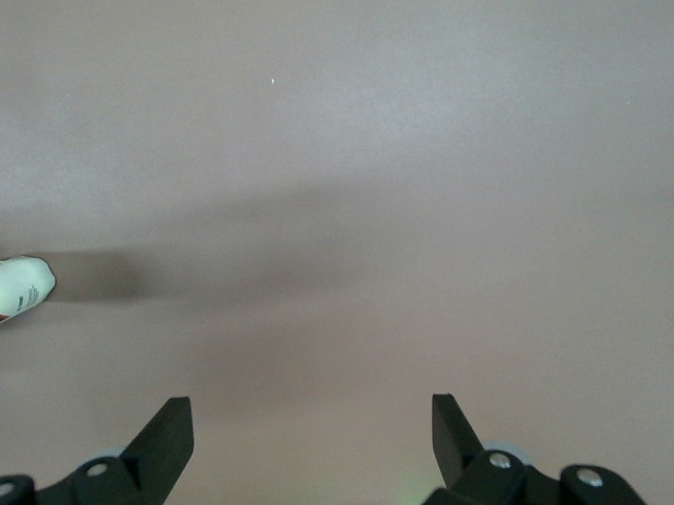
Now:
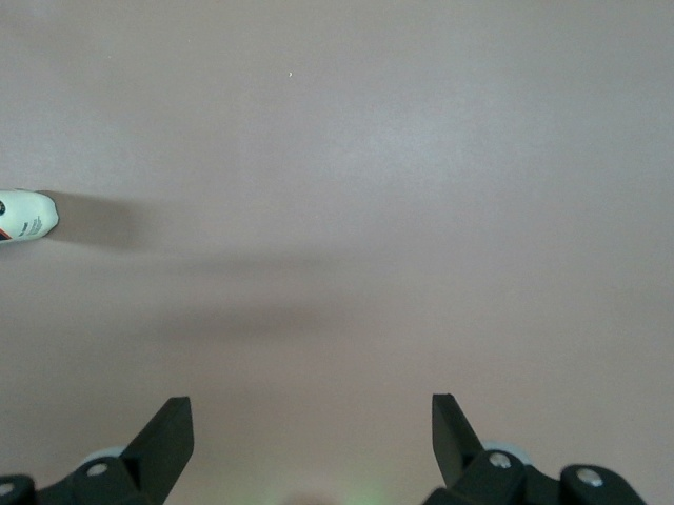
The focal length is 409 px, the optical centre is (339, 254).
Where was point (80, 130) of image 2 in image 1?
[55, 182]
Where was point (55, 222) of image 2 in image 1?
[52, 284]
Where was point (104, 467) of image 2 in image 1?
on the gripper
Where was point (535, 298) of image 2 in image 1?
[576, 282]
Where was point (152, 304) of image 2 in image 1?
[171, 349]
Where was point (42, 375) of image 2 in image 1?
[77, 432]
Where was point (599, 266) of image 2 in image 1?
[646, 238]
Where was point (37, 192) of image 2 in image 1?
[26, 256]
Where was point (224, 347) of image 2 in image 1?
[253, 381]
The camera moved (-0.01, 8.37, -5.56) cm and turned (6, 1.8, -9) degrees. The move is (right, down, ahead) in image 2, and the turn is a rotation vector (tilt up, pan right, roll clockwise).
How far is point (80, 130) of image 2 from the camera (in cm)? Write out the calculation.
Match in image 1: (55, 182)
Lens distortion: small
Without the rotation = (55, 182) rotated by (-6, -1.8, 9) degrees = (53, 180)
Disparity in y = 180 - 130 = 50 px
Pixels from centre = 180 - 254 = -74 px
Depth = (focal length × move down - pixels from centre × move ahead) / disparity = (409 × 8.37 - (-74) × (-5.56)) / 50 = (3423.33 - 411.44) / 50 = 3011.89 / 50 = 60.2 cm
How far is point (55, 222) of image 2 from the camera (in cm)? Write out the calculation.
Match in image 1: (52, 284)
Lens distortion: small
Without the rotation = (52, 284) rotated by (-6, -1.8, 9) degrees = (26, 281)
Disparity in y = 281 - 222 = 59 px
Pixels from centre = 281 - 254 = 27 px
Depth = (focal length × move down - pixels from centre × move ahead) / disparity = (409 × 8.37 - 27 × (-5.56)) / 59 = (3423.33 - (-150.12)) / 59 = 3573.45 / 59 = 60.6 cm
